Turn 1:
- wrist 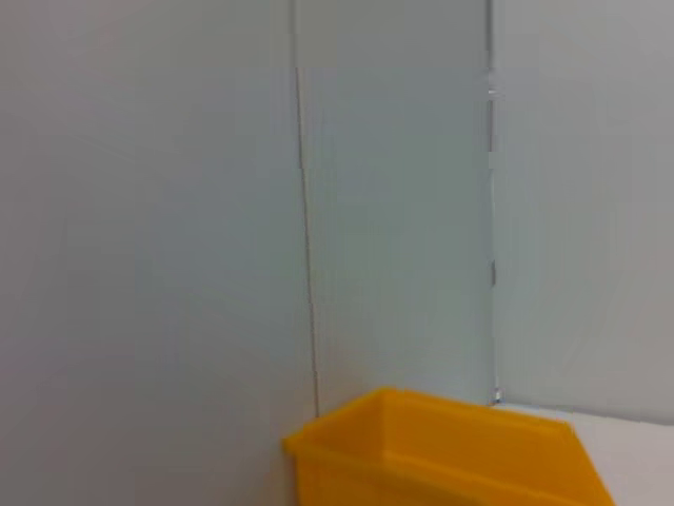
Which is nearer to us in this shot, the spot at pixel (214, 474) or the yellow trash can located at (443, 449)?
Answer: The spot at pixel (214, 474), by the look of it.
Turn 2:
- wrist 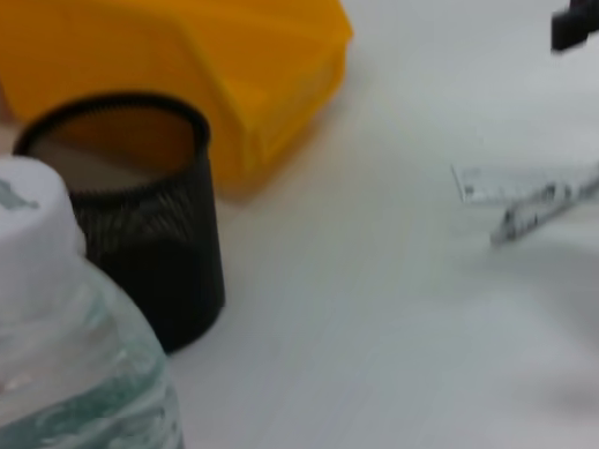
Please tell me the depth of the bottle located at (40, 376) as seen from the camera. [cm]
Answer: The camera is 17.6cm from the bottle located at (40, 376).
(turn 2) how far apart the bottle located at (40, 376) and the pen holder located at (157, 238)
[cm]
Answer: They're about 12.4cm apart.
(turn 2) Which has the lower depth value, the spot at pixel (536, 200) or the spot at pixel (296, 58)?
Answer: Should be the spot at pixel (536, 200).
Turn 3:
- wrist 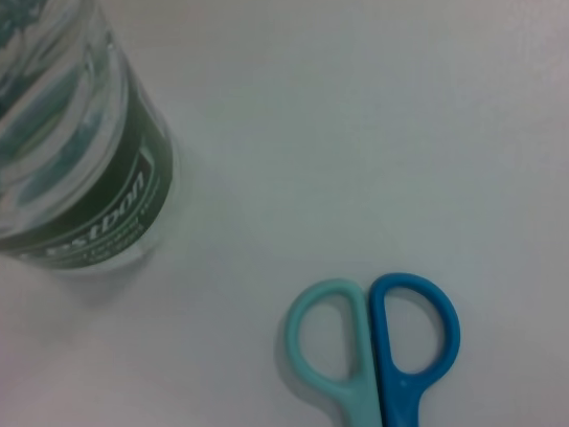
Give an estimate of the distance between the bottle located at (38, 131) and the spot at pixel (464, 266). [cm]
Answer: Around 14.3cm.
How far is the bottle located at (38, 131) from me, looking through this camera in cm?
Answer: The camera is 10.8cm from the bottle located at (38, 131).
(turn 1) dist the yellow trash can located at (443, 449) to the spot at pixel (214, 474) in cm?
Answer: Roughly 21.3cm.
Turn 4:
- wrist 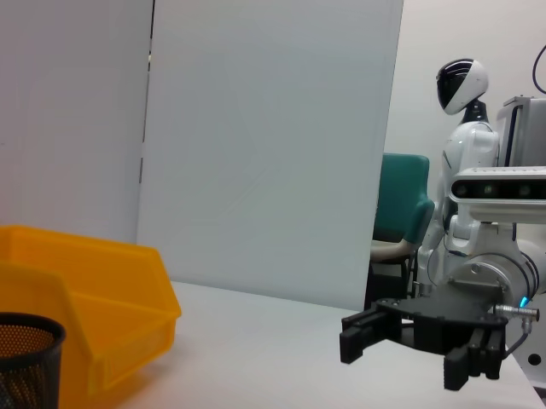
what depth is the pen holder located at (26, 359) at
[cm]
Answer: Its depth is about 28.9cm.
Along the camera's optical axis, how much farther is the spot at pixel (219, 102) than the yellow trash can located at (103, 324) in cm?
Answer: By about 31.1cm.
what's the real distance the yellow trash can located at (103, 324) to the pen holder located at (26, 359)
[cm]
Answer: 25.0cm or so.
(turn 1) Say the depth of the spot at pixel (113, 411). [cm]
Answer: The spot at pixel (113, 411) sits about 39.5cm away.
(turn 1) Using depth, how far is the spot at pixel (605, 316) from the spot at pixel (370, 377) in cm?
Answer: About 34.8cm, straight-line.
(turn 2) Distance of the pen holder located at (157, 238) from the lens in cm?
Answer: I'd say 29.5cm.
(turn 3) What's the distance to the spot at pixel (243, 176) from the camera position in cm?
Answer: Around 21.2cm.
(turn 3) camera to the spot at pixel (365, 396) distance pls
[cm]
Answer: The spot at pixel (365, 396) sits about 19.4cm away.
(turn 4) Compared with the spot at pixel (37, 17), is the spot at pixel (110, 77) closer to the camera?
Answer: no
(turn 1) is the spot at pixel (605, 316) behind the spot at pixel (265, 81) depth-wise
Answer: yes
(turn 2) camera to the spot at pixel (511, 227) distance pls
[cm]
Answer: Looks like 39.5cm.
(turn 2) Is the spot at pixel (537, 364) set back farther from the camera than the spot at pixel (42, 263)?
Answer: yes
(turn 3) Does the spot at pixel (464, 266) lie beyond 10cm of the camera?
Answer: yes
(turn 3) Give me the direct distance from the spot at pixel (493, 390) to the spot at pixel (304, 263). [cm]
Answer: 6.9cm
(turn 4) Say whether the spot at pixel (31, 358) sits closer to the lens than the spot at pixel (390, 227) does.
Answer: yes
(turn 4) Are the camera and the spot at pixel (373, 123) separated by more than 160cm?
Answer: no
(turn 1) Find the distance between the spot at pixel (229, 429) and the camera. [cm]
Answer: 47.2cm from the camera.
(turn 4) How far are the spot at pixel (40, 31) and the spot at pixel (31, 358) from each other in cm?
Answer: That's roughly 44.6cm.
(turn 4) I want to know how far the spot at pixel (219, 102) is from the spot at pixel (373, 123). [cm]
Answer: ~24.8cm
